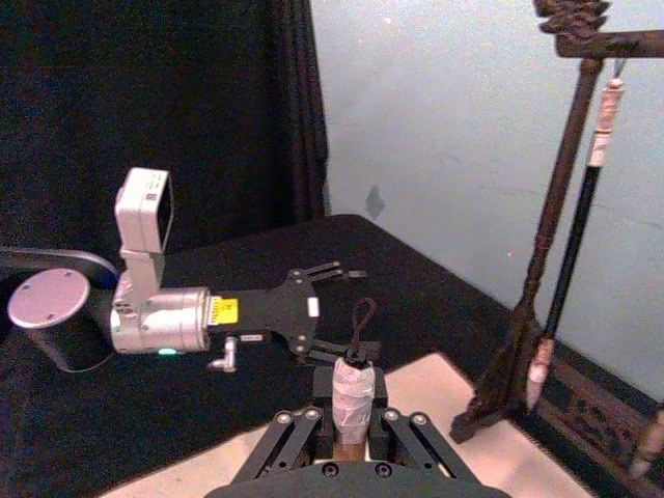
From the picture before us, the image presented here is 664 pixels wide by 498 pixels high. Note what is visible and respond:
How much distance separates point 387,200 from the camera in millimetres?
778

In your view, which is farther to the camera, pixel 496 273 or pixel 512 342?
pixel 496 273

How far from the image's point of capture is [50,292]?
0.32 metres

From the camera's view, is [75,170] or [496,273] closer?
[496,273]

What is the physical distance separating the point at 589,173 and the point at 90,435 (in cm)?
49.9

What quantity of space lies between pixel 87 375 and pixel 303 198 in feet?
1.94

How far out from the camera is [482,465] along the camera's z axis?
363mm

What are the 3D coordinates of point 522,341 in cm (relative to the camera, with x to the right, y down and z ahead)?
(16.2, 7.8, 34.1)

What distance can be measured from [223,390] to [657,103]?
509 mm

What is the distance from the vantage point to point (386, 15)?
0.63m

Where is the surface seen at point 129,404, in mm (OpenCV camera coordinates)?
(-223, 172, 451)

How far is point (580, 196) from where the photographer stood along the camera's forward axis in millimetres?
260

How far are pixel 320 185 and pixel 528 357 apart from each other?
2.328ft

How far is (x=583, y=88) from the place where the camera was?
0.823 ft

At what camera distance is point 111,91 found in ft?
2.37

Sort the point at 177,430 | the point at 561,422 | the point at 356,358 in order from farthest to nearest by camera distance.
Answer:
the point at 177,430 > the point at 561,422 > the point at 356,358

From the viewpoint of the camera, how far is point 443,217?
64.9 centimetres

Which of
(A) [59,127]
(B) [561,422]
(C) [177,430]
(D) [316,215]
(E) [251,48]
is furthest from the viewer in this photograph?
(D) [316,215]

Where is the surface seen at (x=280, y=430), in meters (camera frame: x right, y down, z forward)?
(-0.015, 0.056, 0.126)

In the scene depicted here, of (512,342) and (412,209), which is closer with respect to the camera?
(512,342)

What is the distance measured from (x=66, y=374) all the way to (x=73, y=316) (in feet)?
0.81

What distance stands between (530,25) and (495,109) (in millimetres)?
97

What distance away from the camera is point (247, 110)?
0.86 meters
